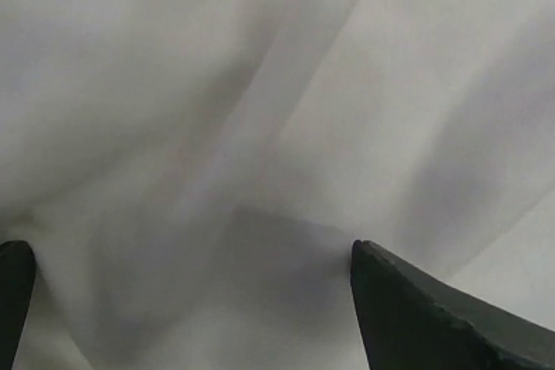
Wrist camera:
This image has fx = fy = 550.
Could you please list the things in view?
Pale, creased fabric-like material and two dark gripper fingers.
Is the closest approach of the TCP's axis to the spot @ column 182, row 88 within 0.96in?
no
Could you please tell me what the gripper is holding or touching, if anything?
Nothing is visibly held between the gripper's fingers, though I can't tell whether they are touching the surface beneath them.
Estimate how much forward motion is left before the fingertips come level with the spot @ column 182, row 88. No need to be exact.
1in
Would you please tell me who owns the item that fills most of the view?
I can't tell who owns it from the photo.
